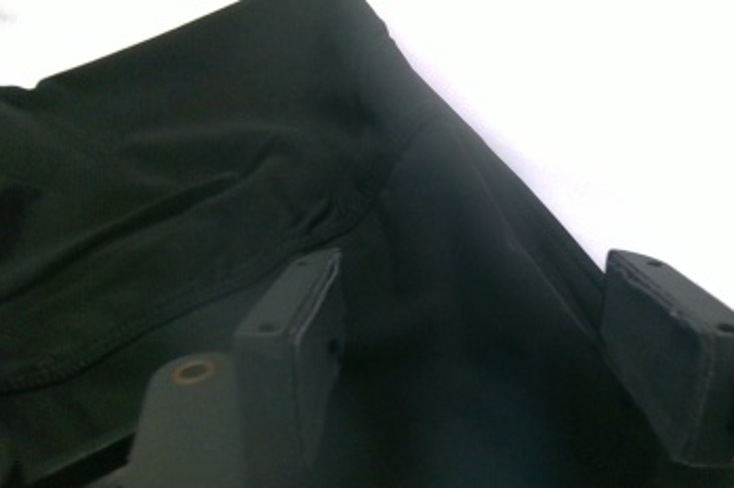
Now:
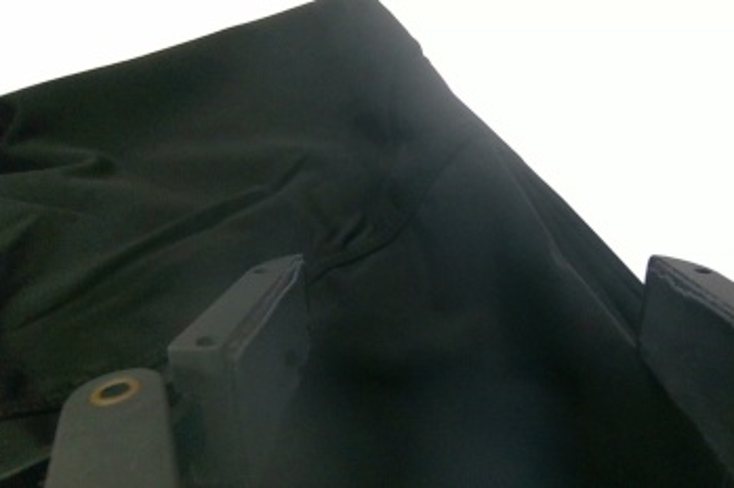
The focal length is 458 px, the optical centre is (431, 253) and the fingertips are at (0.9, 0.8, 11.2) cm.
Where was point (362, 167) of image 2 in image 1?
[328, 151]
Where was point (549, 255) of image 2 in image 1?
[505, 239]
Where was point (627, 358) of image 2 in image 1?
[579, 344]
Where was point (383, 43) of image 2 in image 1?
[350, 24]
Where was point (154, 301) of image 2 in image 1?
[119, 288]
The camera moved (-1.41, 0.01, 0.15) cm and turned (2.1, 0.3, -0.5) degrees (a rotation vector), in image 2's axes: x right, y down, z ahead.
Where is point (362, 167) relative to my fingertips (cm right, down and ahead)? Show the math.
Same point in image 1: (328, 151)
Lens distortion: small
Without the rotation = (328, 151) rotated by (-2.1, -0.3, 0.5) degrees = (327, 167)
Parallax in x = 327 − 362 = -35 px
Pixels from centre = 327 − 431 = -104 px
Depth = (focal length × move right − pixels from centre × move ahead) ÷ parallax = (458 × (-1.41) − (-104) × 0.15) ÷ (-35) = (-645.78 − (-15.6)) ÷ (-35) = -630.18 ÷ (-35) = 18.0 cm
Right of the camera = (x − centre x) × depth ÷ focal length = (362 − 431) × 18.0 ÷ 458 = -2.7 cm
Down from the camera = (y − centre y) × depth ÷ focal length = (167 − 253) × 18.0 ÷ 458 = -3.4 cm
From the fingertips = (right, down, depth) − fingertips = (-2.7, -3.4, 18.0) − (0.9, 0.8, 11.2) = (-3.6, -4.2, 6.8) cm
Would closing now pinch that exact spot? no
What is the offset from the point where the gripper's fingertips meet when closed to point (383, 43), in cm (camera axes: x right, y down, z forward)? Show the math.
Same point in image 1: (350, 24)
Lens distortion: small
Without the rotation = (350, 24) rotated by (-2.1, -0.3, 0.5) degrees = (351, 44)
Parallax in x = 351 − 383 = -32 px
Pixels from centre = 351 − 431 = -80 px
Depth = (focal length × move right − pixels from centre × move ahead) ÷ parallax = (458 × (-1.41) − (-80) × 0.15) ÷ (-32) = (-645.78 − (-12)) ÷ (-32) = -633.78 ÷ (-32) = 19.8 cm
Right of the camera = (x − centre x) × depth ÷ focal length = (383 − 431) × 19.8 ÷ 458 = -2.1 cm
Down from the camera = (y − centre y) × depth ÷ focal length = (43 − 253) × 19.8 ÷ 458 = -9.1 cm
From the fingertips = (right, down, depth) − fingertips = (-2.1, -9.1, 19.8) − (0.9, 0.8, 11.2) = (-3.0, -9.9, 8.6) cm
Would closing now pinch that exact spot? no
